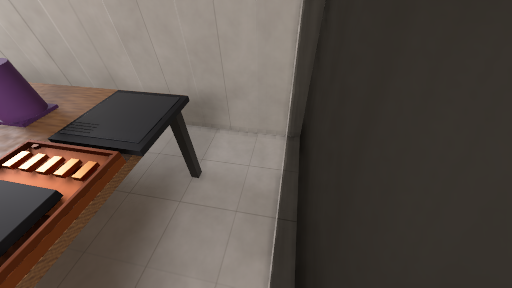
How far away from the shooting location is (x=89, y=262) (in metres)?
1.196

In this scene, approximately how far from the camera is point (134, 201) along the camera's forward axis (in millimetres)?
1499

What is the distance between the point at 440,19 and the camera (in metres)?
0.206

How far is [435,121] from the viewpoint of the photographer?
19.6 cm

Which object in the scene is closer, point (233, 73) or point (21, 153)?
point (21, 153)

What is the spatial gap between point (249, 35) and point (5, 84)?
1.372 m

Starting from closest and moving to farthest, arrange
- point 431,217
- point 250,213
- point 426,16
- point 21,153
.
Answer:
point 431,217 < point 426,16 < point 21,153 < point 250,213

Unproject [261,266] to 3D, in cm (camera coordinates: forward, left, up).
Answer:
(116.2, -3.4, -74.8)

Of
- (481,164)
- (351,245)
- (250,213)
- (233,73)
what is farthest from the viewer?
(233,73)

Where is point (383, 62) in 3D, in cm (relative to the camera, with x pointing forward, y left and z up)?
(32.6, -21.8, 13.9)

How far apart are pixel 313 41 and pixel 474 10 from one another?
1.381 m

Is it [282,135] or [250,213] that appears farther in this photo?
[282,135]

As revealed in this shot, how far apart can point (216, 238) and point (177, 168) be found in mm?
758

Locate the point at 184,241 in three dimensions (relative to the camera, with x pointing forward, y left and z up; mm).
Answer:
(1275, 479, -654)

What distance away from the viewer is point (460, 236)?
15.6 centimetres

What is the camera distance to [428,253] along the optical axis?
0.186 m

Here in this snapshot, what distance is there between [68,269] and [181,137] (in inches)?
41.19

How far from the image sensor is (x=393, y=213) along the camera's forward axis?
248 millimetres

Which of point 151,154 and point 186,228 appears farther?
point 151,154

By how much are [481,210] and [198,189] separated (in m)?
1.597

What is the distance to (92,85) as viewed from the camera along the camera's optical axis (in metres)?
2.058

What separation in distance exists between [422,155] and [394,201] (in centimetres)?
7.5

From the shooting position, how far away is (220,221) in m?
1.370
